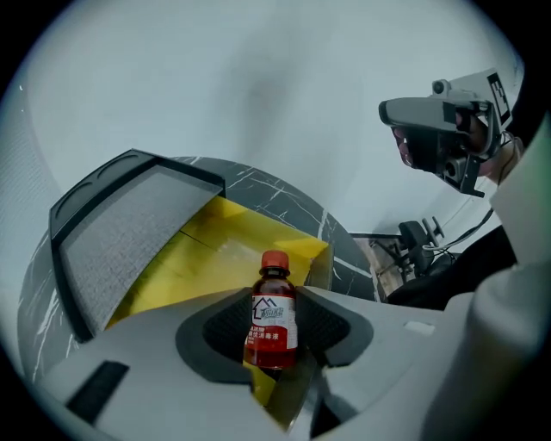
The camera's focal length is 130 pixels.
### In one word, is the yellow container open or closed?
Open

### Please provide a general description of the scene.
A bottle with a red cap and a red and white label is positioned between the dark jaws of a gripper. Behind it, a yellow container and a grey panel with a dark frame rest on a dark, marble-patterned surface. At the right, a person's hand holds a grey and black device against a pale background.

### Is the yellow box near (215,257) nearer to the point the photo was taken from than point (372,205)?
Yes

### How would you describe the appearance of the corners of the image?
The corners are dark, as is typical of a wide-angle or fisheye lens.

